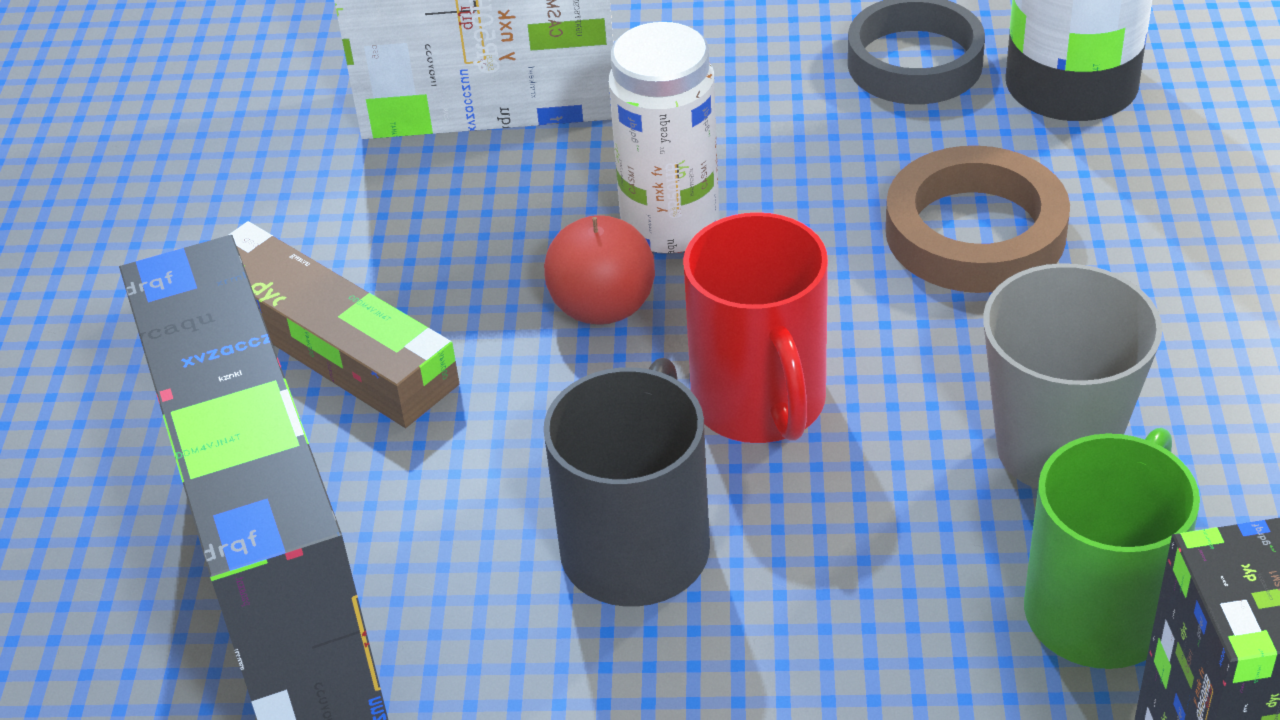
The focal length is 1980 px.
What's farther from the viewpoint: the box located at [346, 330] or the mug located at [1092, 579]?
the box
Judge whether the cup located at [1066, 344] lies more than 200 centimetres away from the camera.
no
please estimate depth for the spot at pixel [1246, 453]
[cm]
107.9 centimetres
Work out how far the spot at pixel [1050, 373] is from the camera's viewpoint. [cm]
109.3 centimetres
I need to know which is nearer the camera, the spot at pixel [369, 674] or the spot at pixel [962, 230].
the spot at pixel [369, 674]
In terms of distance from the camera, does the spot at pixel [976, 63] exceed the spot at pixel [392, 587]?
yes
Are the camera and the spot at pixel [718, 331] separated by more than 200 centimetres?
no
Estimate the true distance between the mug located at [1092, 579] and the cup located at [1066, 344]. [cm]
18.2 centimetres
